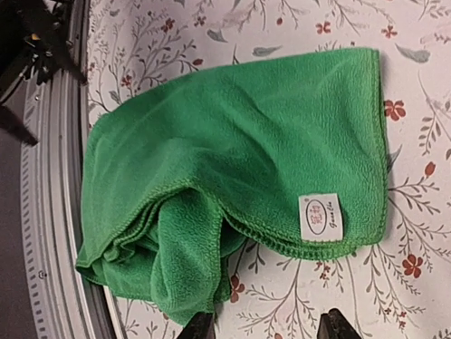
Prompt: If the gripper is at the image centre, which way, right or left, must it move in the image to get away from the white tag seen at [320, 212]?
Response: left

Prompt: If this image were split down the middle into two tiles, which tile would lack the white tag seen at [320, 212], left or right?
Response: left

